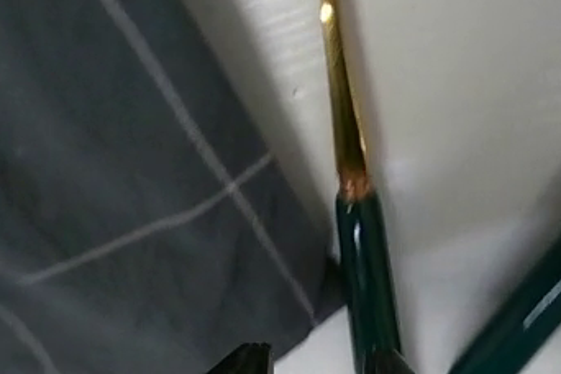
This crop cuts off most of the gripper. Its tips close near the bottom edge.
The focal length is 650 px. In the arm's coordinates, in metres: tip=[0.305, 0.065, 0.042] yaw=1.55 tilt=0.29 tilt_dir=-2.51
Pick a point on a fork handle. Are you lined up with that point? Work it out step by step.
Fork handle: pixel (368, 282)
Where the gripper would land: (333, 302)
Offset right in the image: about 0.010 m
Offset up in the image: about 0.009 m
Image right, in the arm's axes = (cos(yaw), sin(yaw)) = (cos(1.55), sin(1.55)) = (0.021, 1.000)
Image up, in the arm's axes = (-sin(yaw), cos(yaw)) = (-1.000, 0.021)
Move = offset right * image right + offset up * image up = 0.010 * (0.021, 1.000) + 0.009 * (-1.000, 0.021) = (-0.009, 0.010) m
New position = tip + move = (0.305, 0.065) + (-0.009, 0.010) = (0.296, 0.075) m
Length of the move = sqrt((-0.009)^2 + 0.010^2) = 0.013 m
Lined up (within 0.02 m)? 0.013 < 0.02, so yes
